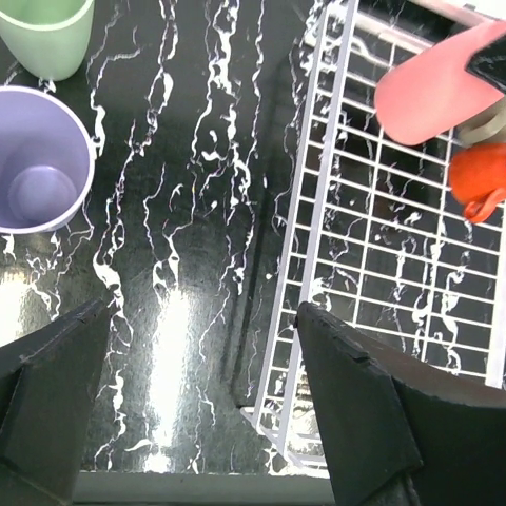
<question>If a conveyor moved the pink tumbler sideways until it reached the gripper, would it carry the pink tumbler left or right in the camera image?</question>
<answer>left</answer>
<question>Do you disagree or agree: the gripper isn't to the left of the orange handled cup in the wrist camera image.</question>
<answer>disagree</answer>
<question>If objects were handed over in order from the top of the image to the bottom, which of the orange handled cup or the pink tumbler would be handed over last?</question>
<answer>the orange handled cup</answer>
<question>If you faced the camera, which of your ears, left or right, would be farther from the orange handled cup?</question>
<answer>right</answer>
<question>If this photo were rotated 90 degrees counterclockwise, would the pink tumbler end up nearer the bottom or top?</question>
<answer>top</answer>
